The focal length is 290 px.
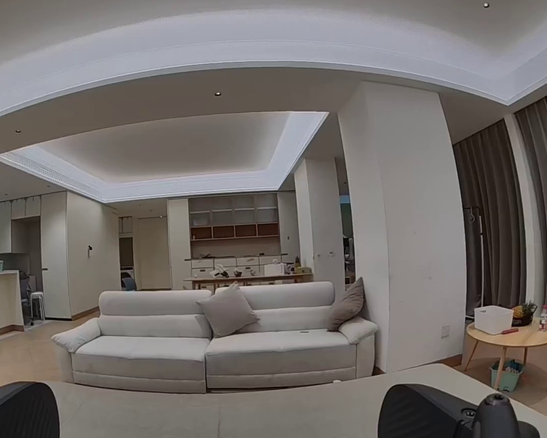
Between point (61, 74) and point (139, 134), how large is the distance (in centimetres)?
166.1

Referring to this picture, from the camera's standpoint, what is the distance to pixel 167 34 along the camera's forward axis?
174.9cm

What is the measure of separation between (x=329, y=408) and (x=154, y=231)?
6.012 meters

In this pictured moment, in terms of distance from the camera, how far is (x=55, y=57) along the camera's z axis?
5.179ft

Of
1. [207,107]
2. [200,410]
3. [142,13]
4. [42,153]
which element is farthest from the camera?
[42,153]

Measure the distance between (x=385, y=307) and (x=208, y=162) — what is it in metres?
3.821

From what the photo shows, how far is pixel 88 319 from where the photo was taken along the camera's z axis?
4.277 m

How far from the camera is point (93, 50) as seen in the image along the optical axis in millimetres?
1660

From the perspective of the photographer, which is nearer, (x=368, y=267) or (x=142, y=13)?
(x=142, y=13)

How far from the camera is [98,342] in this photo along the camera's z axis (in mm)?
2022

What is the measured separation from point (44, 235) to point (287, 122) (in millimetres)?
4584

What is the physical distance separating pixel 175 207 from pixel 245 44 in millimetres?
4412

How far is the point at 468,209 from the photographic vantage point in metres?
3.411

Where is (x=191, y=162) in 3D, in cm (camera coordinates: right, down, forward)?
(-138.2, -98.8, 475.5)

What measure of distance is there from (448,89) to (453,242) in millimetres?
1362

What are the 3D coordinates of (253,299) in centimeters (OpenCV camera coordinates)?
(-17.9, 75.9, 262.3)

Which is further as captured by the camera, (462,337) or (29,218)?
(29,218)

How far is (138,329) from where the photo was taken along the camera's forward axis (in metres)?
2.330

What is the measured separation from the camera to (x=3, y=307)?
2.783 meters

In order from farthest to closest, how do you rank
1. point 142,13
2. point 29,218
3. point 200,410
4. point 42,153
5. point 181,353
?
point 29,218, point 42,153, point 181,353, point 142,13, point 200,410

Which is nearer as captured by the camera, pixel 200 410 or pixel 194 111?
pixel 200 410

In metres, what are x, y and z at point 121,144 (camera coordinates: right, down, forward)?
(-2.061, -1.088, 3.538)

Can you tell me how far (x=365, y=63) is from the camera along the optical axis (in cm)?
205.4
